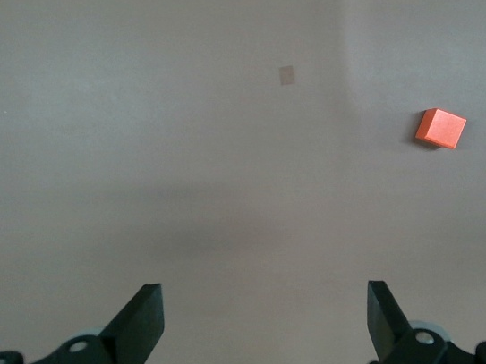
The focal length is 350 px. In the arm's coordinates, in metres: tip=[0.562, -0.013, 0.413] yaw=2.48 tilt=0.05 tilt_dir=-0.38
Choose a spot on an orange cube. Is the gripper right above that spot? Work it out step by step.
Orange cube: pixel (439, 129)
Going straight down, the gripper lands at: (296, 169)
Error right in the image ≈ 0.220 m
Error up in the image ≈ 0.062 m
Image right, in the arm's axes = (cos(yaw), sin(yaw)) = (cos(2.48), sin(2.48)) = (-0.789, 0.614)
Image up, in the arm's axes = (-sin(yaw), cos(yaw)) = (-0.614, -0.789)
Move = error right × image right + error up × image up = 0.220 × (-0.789, 0.614) + 0.062 × (-0.614, -0.789) = (-0.212, 0.086) m
Goal = tip + move = (0.562, -0.013) + (-0.212, 0.086) = (0.350, 0.073) m
Distance to move = √((-0.212)² + 0.086²) = 0.229 m
Lined up (within 0.02 m)? 0.229 ≥ 0.02, so no
